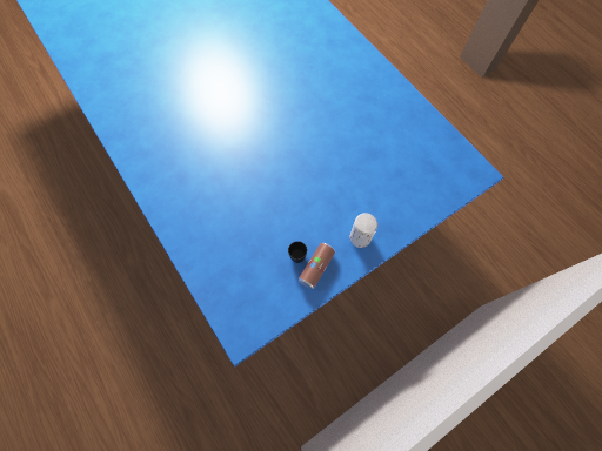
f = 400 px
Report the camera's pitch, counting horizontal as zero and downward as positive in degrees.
approximately 68 degrees
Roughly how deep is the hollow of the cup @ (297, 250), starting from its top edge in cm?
approximately 5.4 cm
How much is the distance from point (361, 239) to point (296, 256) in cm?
approximately 20.3 cm
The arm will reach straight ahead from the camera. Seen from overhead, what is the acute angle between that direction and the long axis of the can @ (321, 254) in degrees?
approximately 30 degrees
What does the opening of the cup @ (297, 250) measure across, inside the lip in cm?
approximately 5.2 cm
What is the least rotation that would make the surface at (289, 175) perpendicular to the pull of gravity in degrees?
approximately 0 degrees
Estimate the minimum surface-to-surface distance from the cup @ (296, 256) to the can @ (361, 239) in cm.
approximately 14.2 cm
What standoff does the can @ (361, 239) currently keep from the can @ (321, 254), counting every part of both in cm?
approximately 6.4 cm
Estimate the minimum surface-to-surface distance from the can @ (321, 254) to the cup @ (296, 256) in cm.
approximately 1.6 cm
